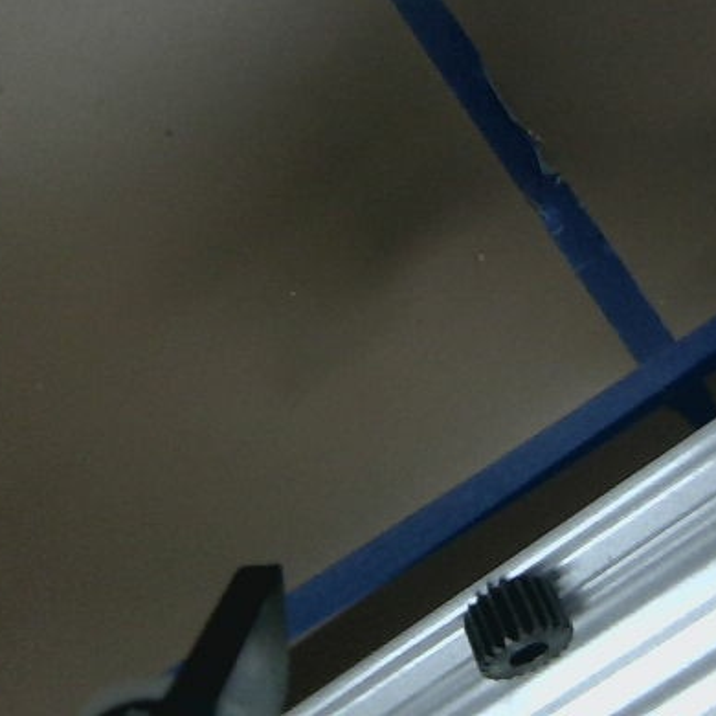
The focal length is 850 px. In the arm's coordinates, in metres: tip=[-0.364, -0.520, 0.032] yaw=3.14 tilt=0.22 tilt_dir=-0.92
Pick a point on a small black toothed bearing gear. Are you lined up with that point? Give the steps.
Small black toothed bearing gear: pixel (518, 628)
Going straight down, the gripper lands at: (548, 538)
Gap right in the image ≈ -0.006 m
Gap up in the image ≈ -0.016 m
Image right, in the arm's axes = (cos(yaw), sin(yaw)) = (cos(3.14), sin(3.14)) = (-1.000, 0.002)
Image up, in the arm's axes = (-sin(yaw), cos(yaw)) = (-0.002, -1.000)
Move = gap right * image right + gap up * image up = -0.006 * (-1.000, 0.002) + (-0.016) * (-0.002, -1.000) = (0.006, 0.016) m
New position = tip + move = (-0.364, -0.520) + (0.006, 0.016) = (-0.358, -0.504) m
Distance to move = sqrt(0.006^2 + 0.016^2) = 0.017 m
Lined up (within 0.02 m)? 0.017 < 0.02, so yes
